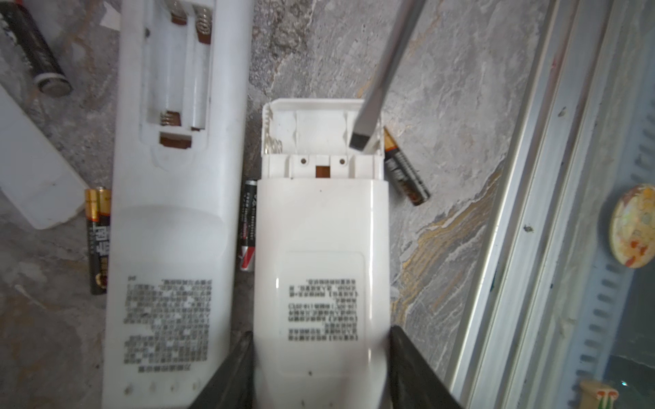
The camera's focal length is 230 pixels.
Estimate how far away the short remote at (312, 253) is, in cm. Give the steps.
Real span ≈ 5.1 cm
Endpoints: (255, 253), (389, 253)
Span in pixels = 389 - 255 = 134 px
Distance from the camera = focal length * real span / span in pixels = 230 * 5.1 / 134 = 8.8 cm
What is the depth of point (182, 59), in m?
0.098
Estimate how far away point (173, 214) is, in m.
0.094
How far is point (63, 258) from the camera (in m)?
0.103
